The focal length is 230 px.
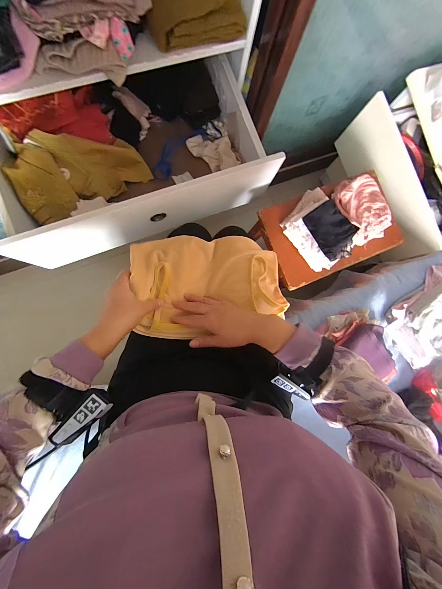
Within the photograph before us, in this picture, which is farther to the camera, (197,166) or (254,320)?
(197,166)

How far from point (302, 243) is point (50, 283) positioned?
102.2cm

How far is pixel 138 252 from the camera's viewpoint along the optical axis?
43.8cm

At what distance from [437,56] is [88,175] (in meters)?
0.97

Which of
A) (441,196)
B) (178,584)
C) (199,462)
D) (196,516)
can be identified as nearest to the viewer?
(178,584)

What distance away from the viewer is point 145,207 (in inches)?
19.54

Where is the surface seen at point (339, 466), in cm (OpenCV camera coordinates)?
(10.5, 15.2, 20.4)

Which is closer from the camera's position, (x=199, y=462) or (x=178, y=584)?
(x=178, y=584)

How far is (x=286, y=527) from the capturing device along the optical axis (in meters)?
0.16

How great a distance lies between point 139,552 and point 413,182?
83.3 cm

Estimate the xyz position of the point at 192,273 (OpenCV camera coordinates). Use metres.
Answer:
(-0.057, -0.043, 0.462)

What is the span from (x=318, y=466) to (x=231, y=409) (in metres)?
0.11

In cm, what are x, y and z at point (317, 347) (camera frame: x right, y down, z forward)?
(13.9, 7.6, 33.0)

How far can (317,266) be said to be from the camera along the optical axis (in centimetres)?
56.6

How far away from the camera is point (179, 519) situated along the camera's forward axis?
0.16 m

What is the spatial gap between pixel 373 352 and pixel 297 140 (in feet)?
2.28

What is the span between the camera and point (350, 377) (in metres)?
0.32

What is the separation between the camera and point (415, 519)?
0.635 feet

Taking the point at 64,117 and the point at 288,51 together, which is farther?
the point at 64,117

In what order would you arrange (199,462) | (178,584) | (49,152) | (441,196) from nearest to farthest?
(178,584) < (199,462) < (49,152) < (441,196)

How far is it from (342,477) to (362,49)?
828 mm

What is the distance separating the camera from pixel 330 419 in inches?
13.11

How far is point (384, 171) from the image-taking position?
639 millimetres
